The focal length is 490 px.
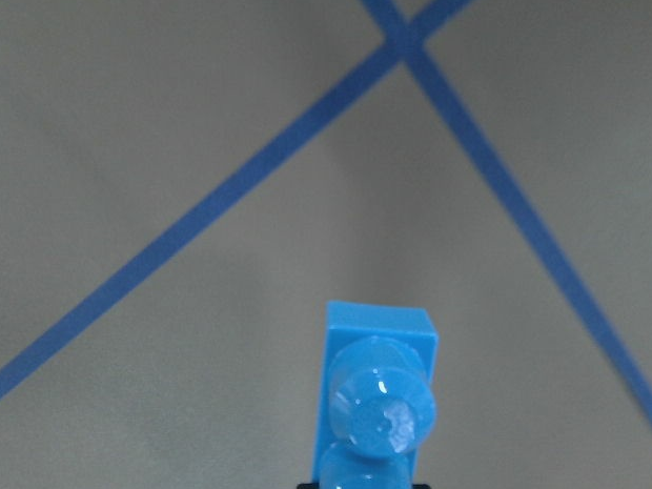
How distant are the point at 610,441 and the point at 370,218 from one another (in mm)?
166

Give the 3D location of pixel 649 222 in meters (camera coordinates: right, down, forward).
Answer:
(0.146, -0.010, 0.220)

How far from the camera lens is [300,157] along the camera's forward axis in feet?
0.676

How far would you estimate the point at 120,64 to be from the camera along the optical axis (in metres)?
0.195

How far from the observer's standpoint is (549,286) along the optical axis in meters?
0.223

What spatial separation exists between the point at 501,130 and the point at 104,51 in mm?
165

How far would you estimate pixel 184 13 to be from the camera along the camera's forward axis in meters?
0.192

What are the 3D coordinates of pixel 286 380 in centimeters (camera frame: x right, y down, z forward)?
(-1.8, 6.3, 22.7)

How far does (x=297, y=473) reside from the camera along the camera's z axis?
238mm

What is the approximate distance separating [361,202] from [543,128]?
0.084 m

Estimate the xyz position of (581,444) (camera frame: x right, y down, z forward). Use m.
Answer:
(0.127, 0.099, 0.240)

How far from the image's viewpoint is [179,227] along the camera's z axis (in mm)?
212

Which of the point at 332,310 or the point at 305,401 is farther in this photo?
the point at 305,401

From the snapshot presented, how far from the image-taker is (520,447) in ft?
0.782

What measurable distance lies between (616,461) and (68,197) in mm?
287

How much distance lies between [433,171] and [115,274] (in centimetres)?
14.5

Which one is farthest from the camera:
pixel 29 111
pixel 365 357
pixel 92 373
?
pixel 92 373

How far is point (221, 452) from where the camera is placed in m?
0.234

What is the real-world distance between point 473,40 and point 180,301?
0.167 m

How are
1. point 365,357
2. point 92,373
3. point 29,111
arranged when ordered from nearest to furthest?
point 365,357 < point 29,111 < point 92,373

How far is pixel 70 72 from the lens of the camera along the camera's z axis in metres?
0.195

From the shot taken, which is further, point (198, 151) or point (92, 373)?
point (92, 373)

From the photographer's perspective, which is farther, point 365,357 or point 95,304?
point 95,304
